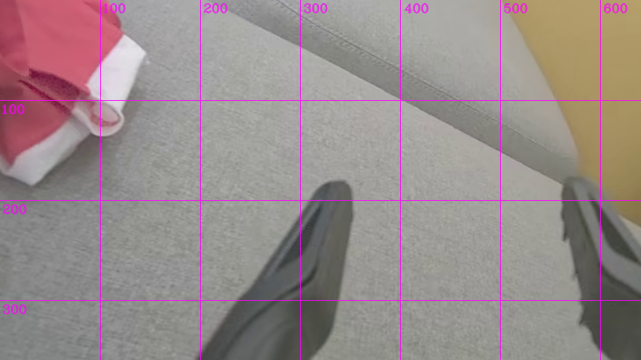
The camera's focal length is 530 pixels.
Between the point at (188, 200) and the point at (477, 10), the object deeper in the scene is the point at (477, 10).
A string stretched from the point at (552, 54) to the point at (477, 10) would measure 8.7 inches.
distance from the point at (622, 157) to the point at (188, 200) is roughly 27.3 inches
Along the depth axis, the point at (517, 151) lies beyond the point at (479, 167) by 9.6 inches.
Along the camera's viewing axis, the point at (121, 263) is 9.6 inches out.
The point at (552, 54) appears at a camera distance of 39.5 inches.
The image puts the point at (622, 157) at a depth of 29.0 inches.
